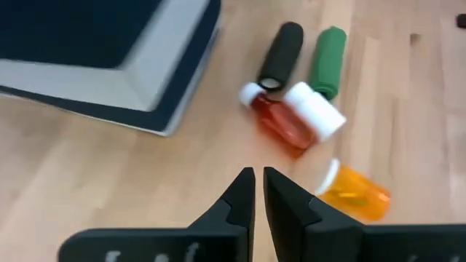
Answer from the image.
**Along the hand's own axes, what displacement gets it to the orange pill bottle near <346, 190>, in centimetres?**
The gripper should go 10.7 cm to the right, 8.5 cm down and 11.5 cm forward.

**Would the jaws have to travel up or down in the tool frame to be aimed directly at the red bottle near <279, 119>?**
To aim directly at the red bottle near <279, 119>, the end effector must shift, in its own frame, down.

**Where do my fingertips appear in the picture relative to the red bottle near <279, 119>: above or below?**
The fingertips appear below the red bottle near <279, 119> in the picture.

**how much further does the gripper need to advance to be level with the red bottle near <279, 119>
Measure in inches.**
Close to 6.7 in.

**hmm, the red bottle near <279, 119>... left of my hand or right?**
Right for the red bottle near <279, 119>.

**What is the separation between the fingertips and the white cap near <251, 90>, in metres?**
About 0.200 m.

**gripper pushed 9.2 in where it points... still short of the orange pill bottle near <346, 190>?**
No

